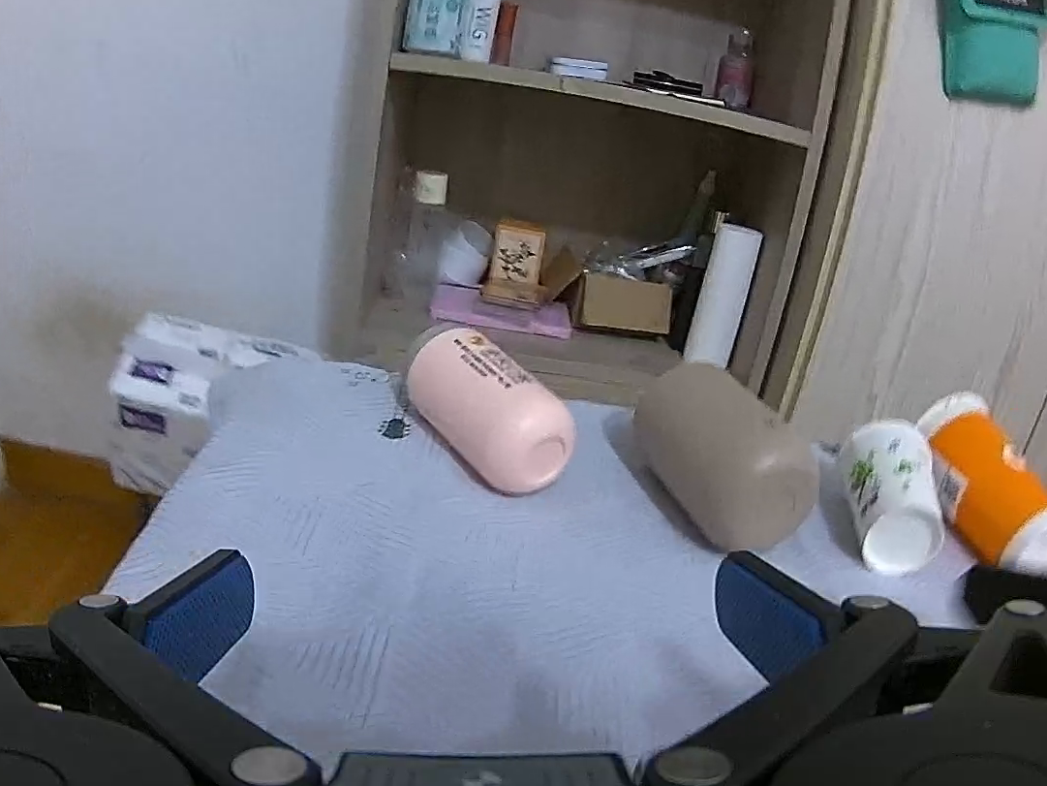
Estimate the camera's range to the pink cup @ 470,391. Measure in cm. About 39.7 centimetres.
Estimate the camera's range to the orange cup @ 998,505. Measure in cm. About 37.8 centimetres.
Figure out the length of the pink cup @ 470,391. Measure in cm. 11.6 centimetres or so.
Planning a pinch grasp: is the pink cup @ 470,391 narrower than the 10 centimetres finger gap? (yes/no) yes
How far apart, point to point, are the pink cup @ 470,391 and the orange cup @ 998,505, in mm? Approximately 353 millimetres.
